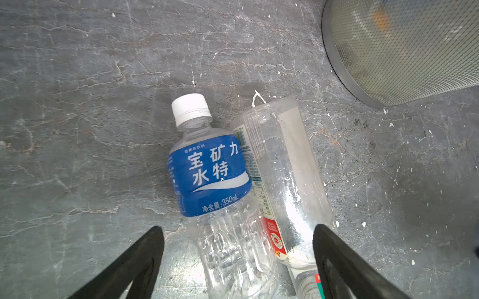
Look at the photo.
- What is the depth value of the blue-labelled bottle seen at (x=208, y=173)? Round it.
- About 12 cm.
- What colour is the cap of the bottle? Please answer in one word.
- White
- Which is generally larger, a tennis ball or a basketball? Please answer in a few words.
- A basketball is larger.
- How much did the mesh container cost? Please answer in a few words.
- The photo cannot show its price.
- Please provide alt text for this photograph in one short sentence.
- A labelled plastic drink bottle lies beside a clear package on a dark grey surface, near a mesh container.
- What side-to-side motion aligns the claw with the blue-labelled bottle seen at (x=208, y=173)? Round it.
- From here, 2 cm to the left.
